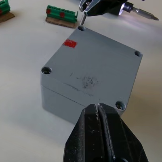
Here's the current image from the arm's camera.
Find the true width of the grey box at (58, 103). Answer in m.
Approximately 0.072m.
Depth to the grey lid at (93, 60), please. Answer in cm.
14.1cm, roughly.
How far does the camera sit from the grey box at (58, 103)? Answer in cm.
The depth is 14.2cm.
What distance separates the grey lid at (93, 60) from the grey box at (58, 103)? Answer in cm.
It comes to 4.9cm.
